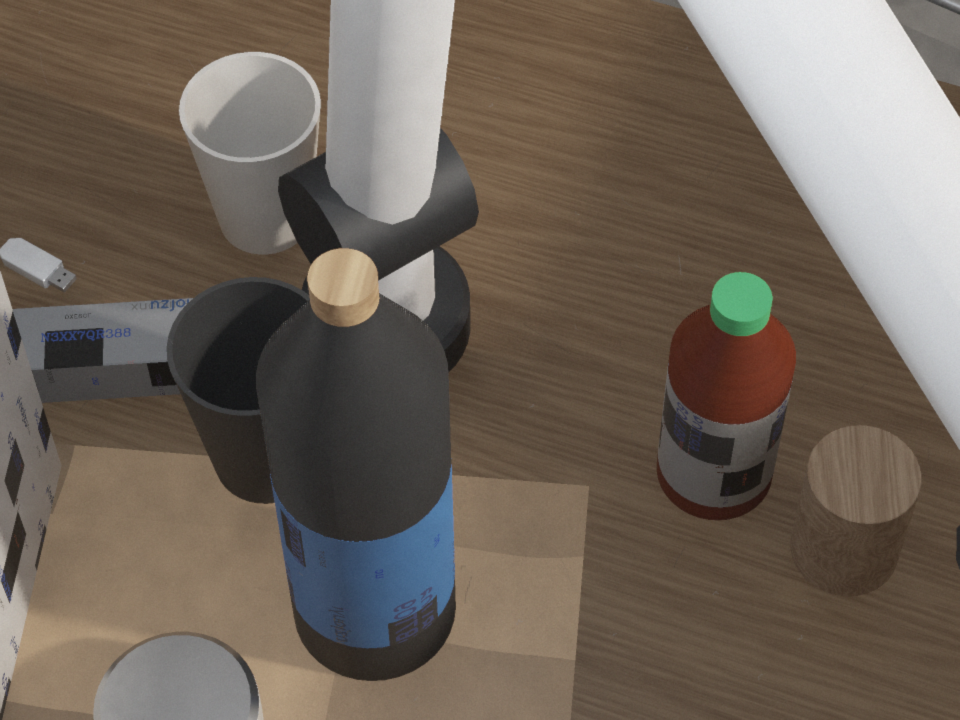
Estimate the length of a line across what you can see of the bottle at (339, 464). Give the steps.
Actual size ≈ 8.5 cm
Edges: (269, 467), (450, 461)
Apparent size = √((450 − 269)² + (467 − 461)²) = 181 px
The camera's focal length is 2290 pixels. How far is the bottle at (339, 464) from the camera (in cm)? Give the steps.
Distance from the camera = focal length × actual size ÷ apparent size = 2290 × 8.5 ÷ 181 = 107.5 cm
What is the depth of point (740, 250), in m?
1.367
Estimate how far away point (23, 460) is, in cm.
120.2
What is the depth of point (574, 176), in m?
1.398
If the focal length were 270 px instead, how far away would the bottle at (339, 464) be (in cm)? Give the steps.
Distance from the camera = focal length × actual size ÷ apparent size = 270 × 8.5 ÷ 181 = 12.7 cm
